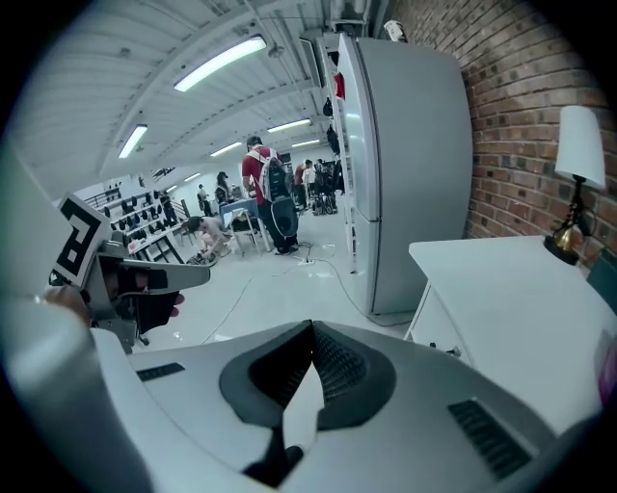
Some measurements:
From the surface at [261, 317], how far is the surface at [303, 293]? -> Approx. 0.42 metres
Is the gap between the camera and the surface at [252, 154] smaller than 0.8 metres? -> No
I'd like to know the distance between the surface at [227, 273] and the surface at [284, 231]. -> Approx. 0.98 metres
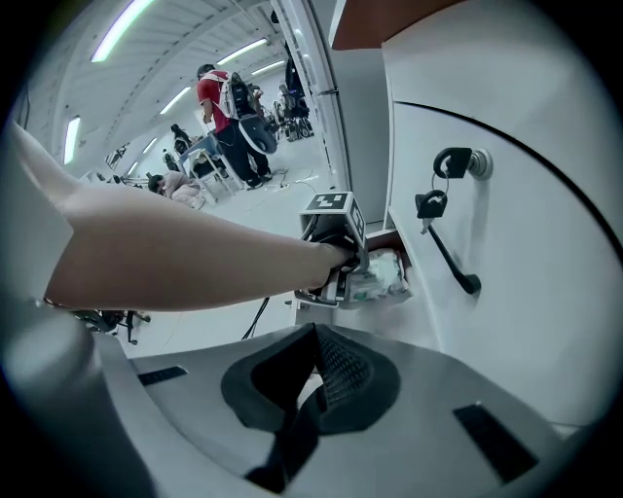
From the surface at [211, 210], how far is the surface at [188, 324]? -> Approx. 1.55 metres
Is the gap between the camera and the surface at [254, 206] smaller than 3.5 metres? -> Yes
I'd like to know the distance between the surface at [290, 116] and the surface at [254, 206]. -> Approx. 2.97 metres
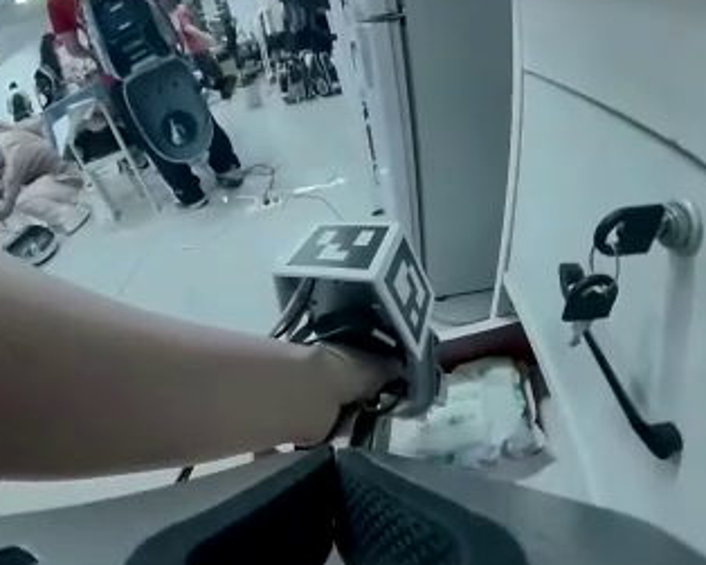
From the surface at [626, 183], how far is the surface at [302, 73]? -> Approx. 3.70 metres
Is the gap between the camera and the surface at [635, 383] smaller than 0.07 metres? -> No
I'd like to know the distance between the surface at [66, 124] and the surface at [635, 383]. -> Approx. 2.17 metres
